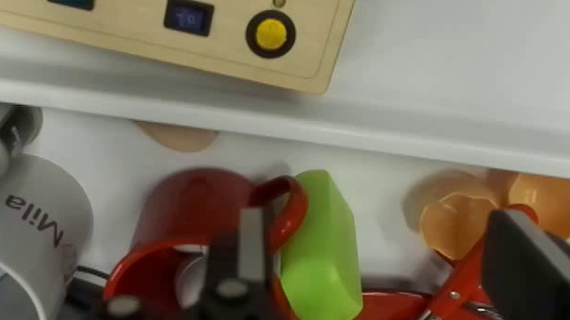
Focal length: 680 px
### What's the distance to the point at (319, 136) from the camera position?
34.3 centimeters

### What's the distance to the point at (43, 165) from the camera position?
36.8 centimeters

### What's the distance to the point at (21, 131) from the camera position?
34.0 centimeters

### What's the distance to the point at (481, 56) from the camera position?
34.2 centimeters

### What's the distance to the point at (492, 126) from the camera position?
35.9 centimeters

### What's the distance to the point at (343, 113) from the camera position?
34.9 centimeters

